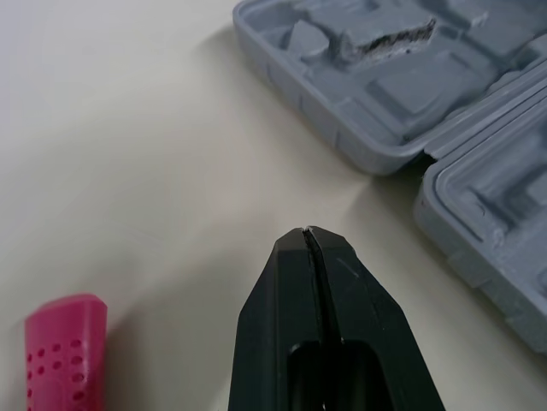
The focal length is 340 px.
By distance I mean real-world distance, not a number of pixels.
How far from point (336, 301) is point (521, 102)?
15.0 centimetres

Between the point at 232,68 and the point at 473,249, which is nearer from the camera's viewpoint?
the point at 473,249

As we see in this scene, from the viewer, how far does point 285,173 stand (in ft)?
0.498

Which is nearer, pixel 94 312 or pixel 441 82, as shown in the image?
pixel 94 312

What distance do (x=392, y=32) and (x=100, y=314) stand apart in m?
0.200

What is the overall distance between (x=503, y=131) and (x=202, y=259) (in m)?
0.138

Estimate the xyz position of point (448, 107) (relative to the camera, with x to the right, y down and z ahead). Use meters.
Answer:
(0.085, -0.048, 0.165)

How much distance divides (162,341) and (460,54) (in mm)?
208

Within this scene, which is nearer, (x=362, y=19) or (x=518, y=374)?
(x=518, y=374)

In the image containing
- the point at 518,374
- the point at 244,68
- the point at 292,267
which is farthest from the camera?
the point at 244,68

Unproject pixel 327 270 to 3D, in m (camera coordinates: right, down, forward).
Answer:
(0.011, 0.013, 0.069)

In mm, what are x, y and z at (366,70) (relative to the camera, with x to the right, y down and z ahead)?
(49, -73, 181)

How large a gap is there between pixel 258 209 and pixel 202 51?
0.369 feet

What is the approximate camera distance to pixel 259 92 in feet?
0.583

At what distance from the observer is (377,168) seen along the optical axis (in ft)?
0.472

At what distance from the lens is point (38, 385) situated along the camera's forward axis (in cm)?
9.9

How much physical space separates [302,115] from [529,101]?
104 millimetres

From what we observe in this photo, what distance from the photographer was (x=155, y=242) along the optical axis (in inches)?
5.31

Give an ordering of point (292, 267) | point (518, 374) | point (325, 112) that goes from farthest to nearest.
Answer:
point (325, 112) > point (518, 374) > point (292, 267)

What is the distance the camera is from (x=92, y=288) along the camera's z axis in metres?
0.125

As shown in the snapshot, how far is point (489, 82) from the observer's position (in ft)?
0.582

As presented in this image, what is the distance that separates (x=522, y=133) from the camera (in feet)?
0.485

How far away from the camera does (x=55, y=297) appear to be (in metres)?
0.123
